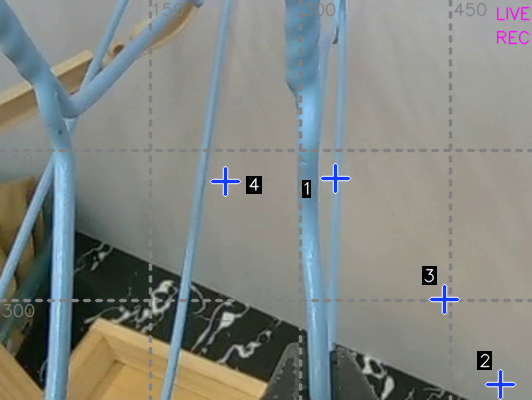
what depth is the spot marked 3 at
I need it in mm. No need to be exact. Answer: Around 495 millimeters.
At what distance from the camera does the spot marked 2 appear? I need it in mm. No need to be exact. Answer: Around 540 millimeters.
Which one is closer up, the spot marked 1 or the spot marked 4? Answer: The spot marked 1.
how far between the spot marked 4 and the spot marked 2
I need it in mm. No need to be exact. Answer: Around 299 millimeters.
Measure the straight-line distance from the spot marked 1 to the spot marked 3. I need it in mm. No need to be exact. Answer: Around 141 millimeters.
